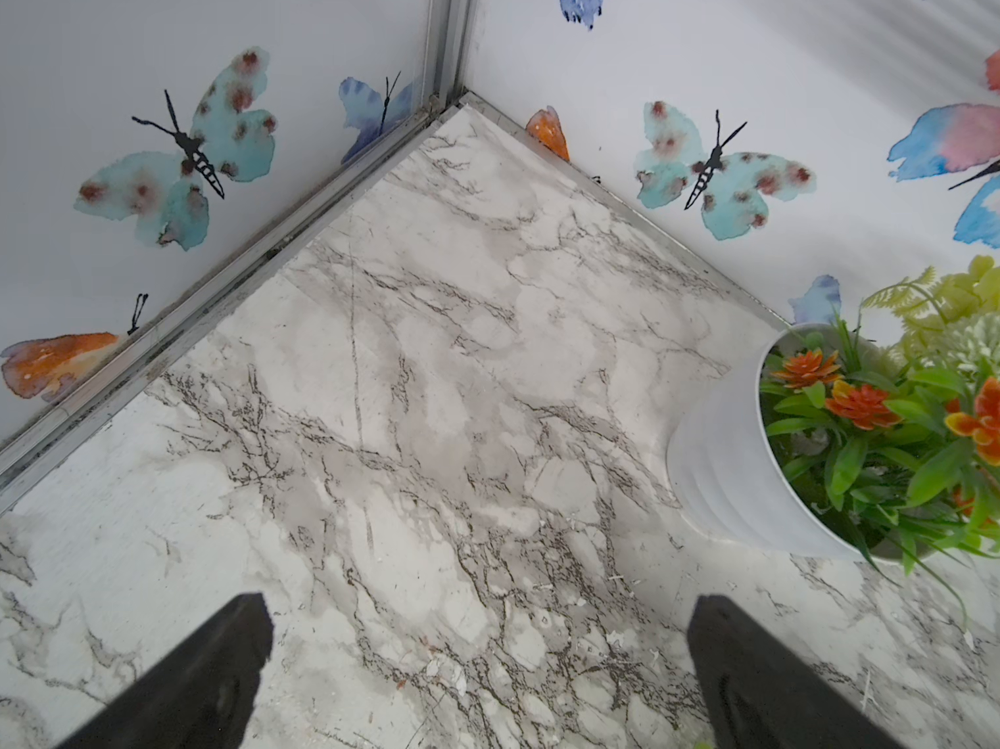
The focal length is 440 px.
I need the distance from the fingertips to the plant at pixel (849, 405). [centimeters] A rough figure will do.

around 22 centimeters

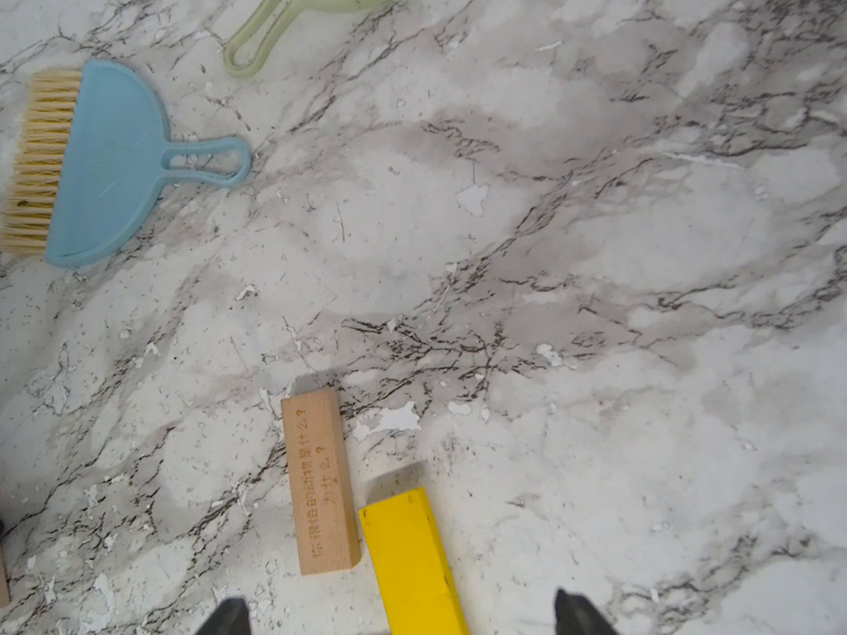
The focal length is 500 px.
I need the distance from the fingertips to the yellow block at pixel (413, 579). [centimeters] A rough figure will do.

around 13 centimeters

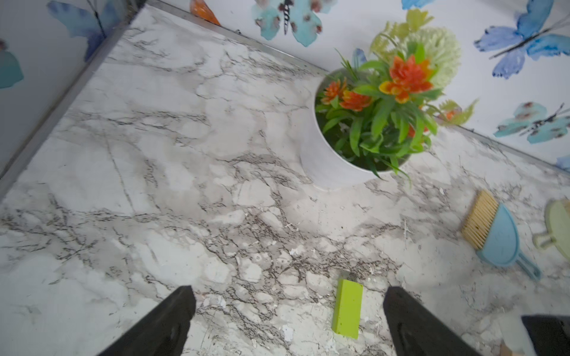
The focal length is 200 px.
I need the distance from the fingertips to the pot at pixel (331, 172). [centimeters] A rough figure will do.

around 16 centimeters

